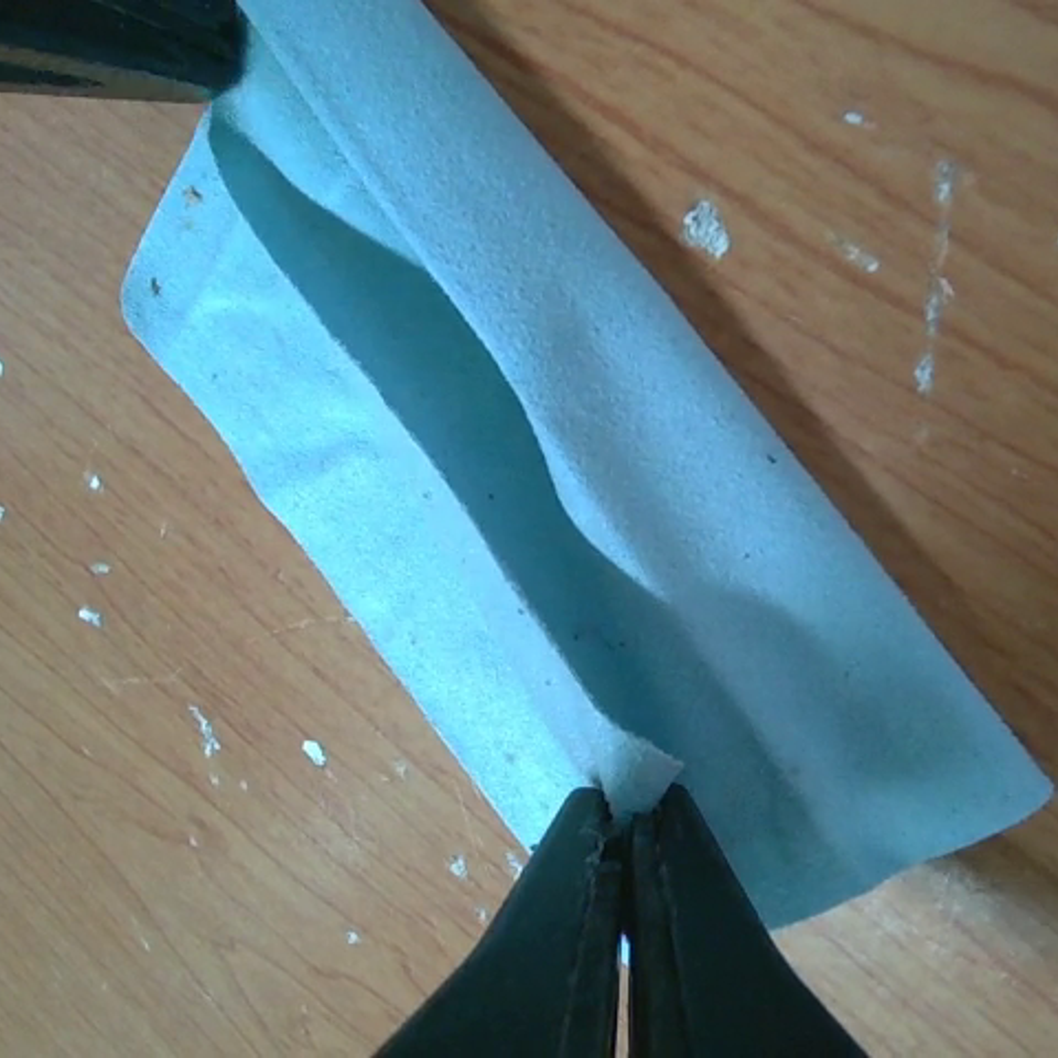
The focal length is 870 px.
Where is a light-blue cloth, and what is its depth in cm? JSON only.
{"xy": [609, 585], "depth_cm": 9.9}
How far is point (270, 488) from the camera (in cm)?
12.9
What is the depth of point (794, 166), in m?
0.089
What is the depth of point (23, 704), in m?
0.177
